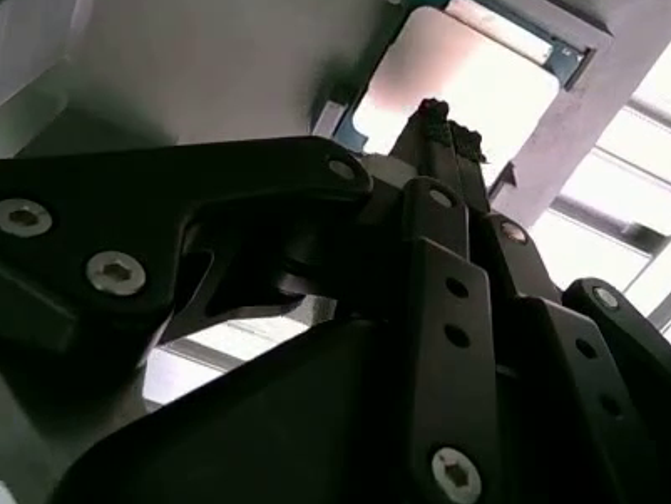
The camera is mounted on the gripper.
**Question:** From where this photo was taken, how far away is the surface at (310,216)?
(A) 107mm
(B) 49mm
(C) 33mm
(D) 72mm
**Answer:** A

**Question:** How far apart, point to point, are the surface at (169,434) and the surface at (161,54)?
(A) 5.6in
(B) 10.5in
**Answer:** A

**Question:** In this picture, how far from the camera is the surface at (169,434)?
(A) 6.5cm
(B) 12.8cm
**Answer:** A

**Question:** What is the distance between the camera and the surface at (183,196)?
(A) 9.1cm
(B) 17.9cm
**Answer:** A

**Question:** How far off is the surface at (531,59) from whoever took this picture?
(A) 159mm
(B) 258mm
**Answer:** A

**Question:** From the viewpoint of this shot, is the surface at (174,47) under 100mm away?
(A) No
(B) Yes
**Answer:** A

